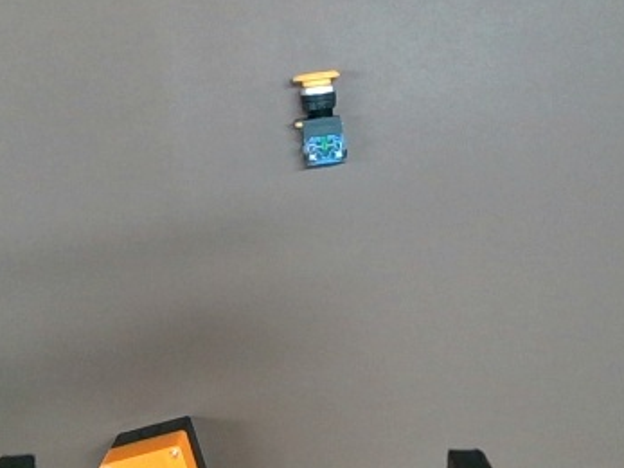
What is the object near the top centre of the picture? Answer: A push button switch
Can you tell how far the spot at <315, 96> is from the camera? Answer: approx. 576mm
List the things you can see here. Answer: A push button switch with a yellow-orange cap, part of an orange and black object, and two black gripper tips are on a grey surface.
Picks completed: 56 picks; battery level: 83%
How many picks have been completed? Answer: 56 picks have been completed.
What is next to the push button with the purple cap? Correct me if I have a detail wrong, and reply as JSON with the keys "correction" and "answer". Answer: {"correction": "The cap is yellow-orange, not purple.", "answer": "Nothing is right next to it, only the bare grey surface."}
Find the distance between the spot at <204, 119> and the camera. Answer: approx. 600mm
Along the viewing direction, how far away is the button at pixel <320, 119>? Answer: approx. 570mm
